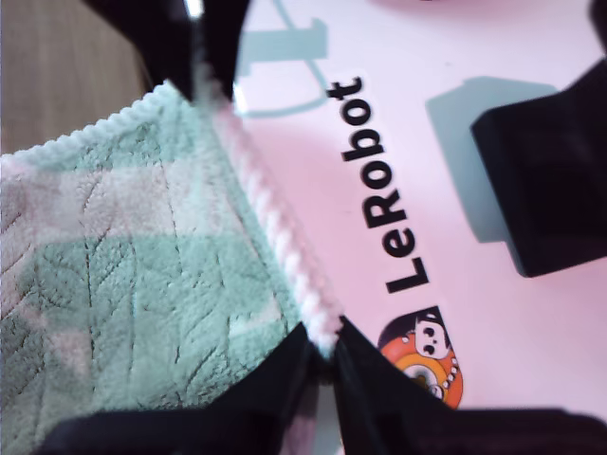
the point at (395,221) depth estimate (centimetres) = 20.4
the point at (322,38)/the point at (539,401) closer to camera = point at (539,401)
distance from camera to the pale mat seen at (493,312) (centimetres) = 19.9
distance from camera to the point at (409,165) (centimetres) = 21.1
range to the point at (338,60) (centimetres) = 22.2
dist the pale mat seen at (493,312) to the point at (338,60) (centimetres) = 14.6
the point at (582,272) distance to camera (centimetres) = 20.6
depth reading for the point at (345,57) (centimetres) = 22.2
